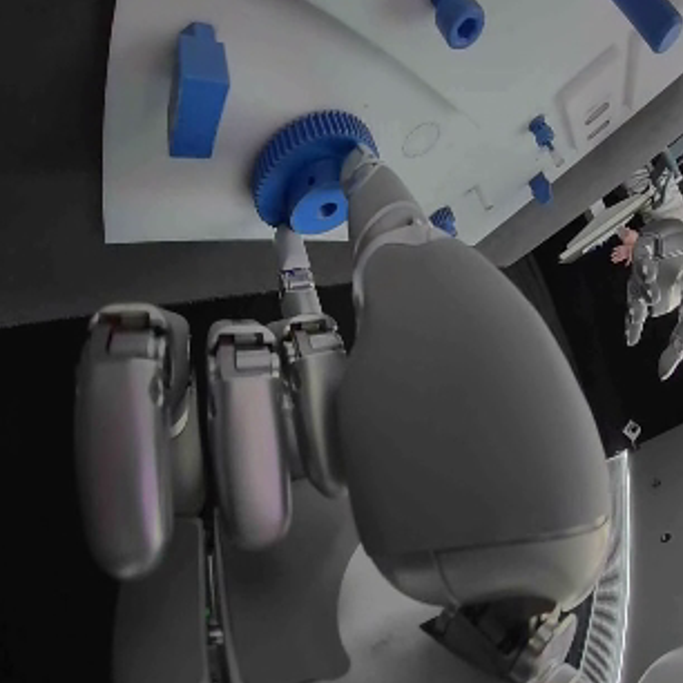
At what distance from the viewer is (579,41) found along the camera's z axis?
0.310 ft

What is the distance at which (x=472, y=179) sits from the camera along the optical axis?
7.89 inches

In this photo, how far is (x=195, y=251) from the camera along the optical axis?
0.16 meters

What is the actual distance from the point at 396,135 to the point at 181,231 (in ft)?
0.37

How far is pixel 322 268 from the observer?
25.2 centimetres

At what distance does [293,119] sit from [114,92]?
2.55 inches

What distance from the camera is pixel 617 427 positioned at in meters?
2.16

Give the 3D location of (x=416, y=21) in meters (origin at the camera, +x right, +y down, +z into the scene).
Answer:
(0.022, -0.080, 0.070)

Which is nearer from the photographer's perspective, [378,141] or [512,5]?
[512,5]

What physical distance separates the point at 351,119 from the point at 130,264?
13.2 cm

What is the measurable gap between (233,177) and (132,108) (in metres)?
0.05

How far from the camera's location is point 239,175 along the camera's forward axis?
11.8 cm

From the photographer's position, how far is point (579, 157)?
0.23 m

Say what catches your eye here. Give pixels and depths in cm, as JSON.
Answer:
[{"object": "gear", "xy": [302, 177], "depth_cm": 11.1}, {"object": "small blue block", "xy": [197, 92], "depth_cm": 5.5}]

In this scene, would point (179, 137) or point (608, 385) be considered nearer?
point (179, 137)

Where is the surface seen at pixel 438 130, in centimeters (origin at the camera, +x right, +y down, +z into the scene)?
(5.1, -8.9, 13.7)

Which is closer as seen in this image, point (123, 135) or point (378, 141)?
point (123, 135)

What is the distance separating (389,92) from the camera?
105 millimetres
